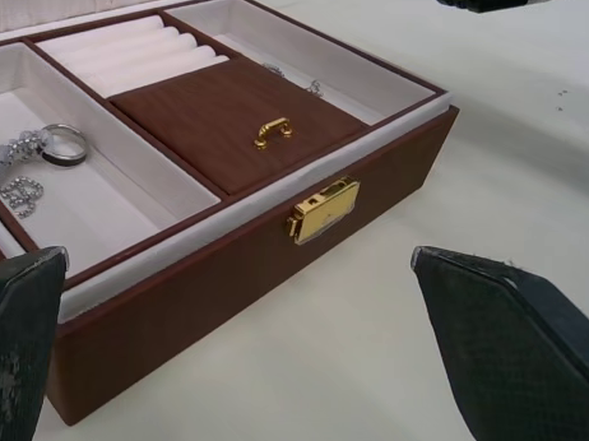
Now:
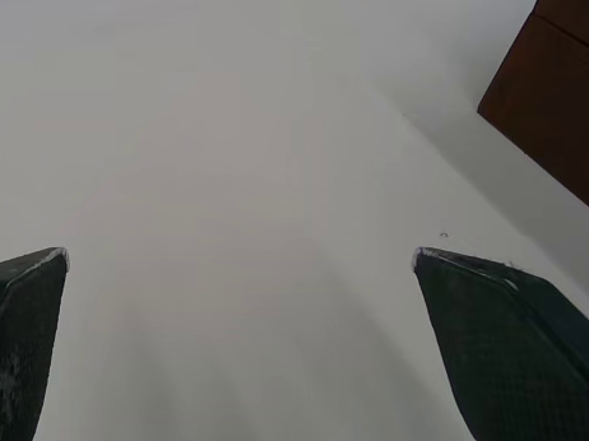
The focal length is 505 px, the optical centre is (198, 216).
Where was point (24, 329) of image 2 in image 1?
on the gripper
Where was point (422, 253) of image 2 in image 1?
on the gripper
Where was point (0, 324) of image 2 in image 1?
on the gripper
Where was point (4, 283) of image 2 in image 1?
on the gripper
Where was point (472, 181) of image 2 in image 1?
out of view
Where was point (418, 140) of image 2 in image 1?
out of view
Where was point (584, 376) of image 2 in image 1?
on the gripper
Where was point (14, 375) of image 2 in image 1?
on the gripper
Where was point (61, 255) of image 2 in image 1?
on the gripper
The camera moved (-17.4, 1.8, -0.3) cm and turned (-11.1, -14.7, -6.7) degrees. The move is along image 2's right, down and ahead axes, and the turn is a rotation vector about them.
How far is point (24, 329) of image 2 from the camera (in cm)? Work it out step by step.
In image 1: it moves with the camera, so can't triangulate
Estimated depth ≈ 7.6 cm
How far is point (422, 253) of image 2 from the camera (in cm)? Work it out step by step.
In image 1: it moves with the camera, so can't triangulate
Estimated depth ≈ 9.7 cm
